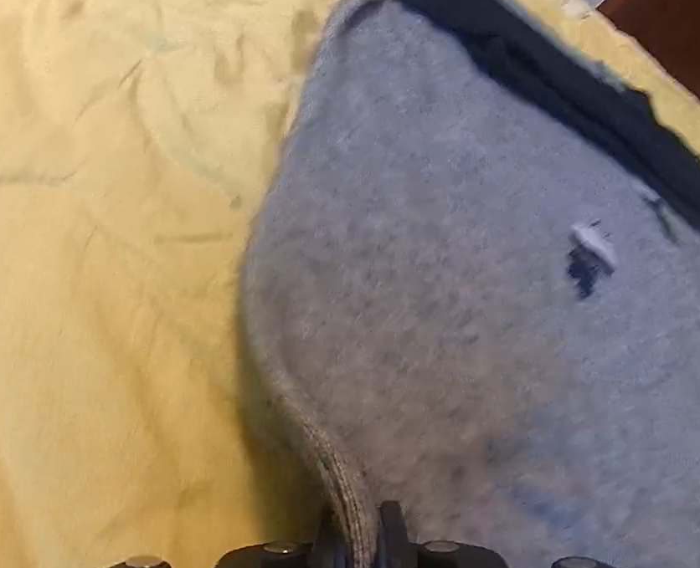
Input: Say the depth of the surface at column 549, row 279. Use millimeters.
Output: 279 mm
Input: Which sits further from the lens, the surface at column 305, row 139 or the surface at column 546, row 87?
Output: The surface at column 546, row 87
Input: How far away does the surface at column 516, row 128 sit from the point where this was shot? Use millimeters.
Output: 350 mm
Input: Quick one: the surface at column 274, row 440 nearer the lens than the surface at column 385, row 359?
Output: Yep
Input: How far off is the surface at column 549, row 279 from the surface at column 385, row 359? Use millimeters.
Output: 119 mm
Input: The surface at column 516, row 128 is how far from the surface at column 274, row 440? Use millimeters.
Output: 259 mm
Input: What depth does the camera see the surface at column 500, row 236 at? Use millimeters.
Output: 275 mm
